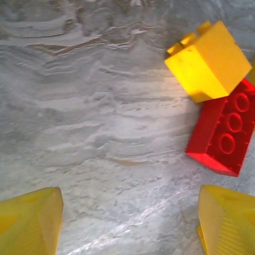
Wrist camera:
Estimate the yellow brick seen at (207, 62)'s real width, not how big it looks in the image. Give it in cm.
4.3 cm
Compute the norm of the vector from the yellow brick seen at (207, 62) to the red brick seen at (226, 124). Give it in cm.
4.4 cm
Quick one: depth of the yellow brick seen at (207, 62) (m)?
0.142 m
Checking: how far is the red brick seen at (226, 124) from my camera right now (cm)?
15.5 cm
